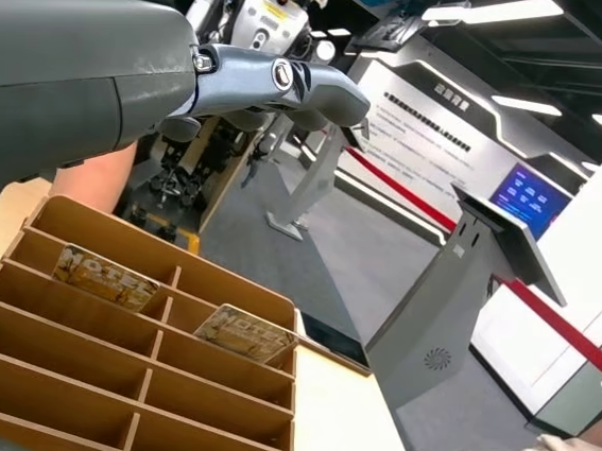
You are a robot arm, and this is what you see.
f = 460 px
* **farther of the spot at (154, 440) and the spot at (254, 22):** the spot at (254, 22)
* **farther of the spot at (45, 403) and the spot at (137, 339):** the spot at (137, 339)
* **camera depth of the spot at (101, 369):** 10in
* **the spot at (216, 370) distance from viewpoint:** 11in
* **dist the spot at (216, 370) to the spot at (137, 339):** 2in
* **the spot at (55, 403) distance from viewpoint:** 9in
